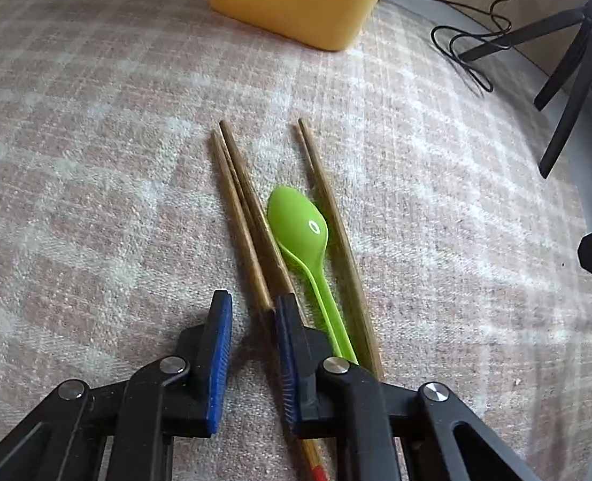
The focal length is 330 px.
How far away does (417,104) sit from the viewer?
0.718 ft

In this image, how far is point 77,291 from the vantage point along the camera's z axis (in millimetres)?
112

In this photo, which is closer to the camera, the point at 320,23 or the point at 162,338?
the point at 162,338

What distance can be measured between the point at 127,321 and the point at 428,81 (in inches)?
10.76

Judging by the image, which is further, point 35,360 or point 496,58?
point 496,58

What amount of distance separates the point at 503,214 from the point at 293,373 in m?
0.20

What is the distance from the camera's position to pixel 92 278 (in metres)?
0.12

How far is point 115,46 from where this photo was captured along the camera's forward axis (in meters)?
0.16

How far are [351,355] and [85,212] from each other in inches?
5.18

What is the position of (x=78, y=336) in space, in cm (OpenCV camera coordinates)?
(-8.5, 4.0, 10.6)

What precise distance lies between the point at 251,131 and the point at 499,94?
29.0 cm

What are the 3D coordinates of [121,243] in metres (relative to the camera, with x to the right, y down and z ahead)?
(-0.073, 0.002, 0.125)

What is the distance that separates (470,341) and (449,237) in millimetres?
61

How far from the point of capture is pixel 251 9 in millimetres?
189

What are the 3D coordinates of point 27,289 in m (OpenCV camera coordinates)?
(-0.112, 0.023, 0.104)

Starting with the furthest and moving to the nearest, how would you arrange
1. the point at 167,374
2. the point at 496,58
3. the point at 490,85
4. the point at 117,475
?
the point at 496,58
the point at 490,85
the point at 167,374
the point at 117,475

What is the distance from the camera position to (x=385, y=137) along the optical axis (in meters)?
0.19

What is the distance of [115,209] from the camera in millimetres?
129

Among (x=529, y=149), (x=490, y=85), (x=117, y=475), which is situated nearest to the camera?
(x=117, y=475)

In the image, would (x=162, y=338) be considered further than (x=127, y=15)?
No

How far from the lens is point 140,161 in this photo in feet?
0.46

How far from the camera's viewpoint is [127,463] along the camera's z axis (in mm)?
43
